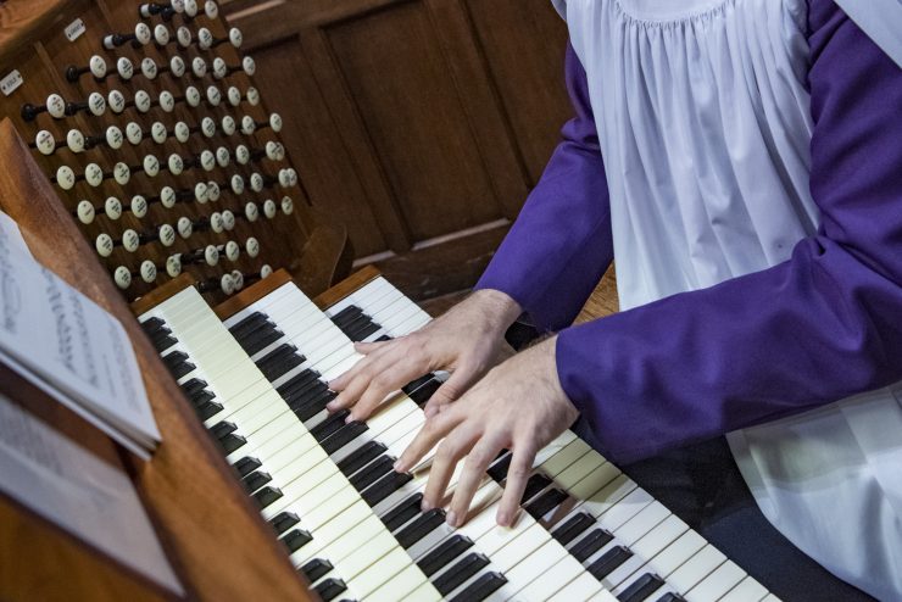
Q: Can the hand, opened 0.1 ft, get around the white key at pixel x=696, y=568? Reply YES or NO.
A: YES
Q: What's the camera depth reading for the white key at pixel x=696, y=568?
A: 5 ft
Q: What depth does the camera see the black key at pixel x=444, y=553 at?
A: 5 ft
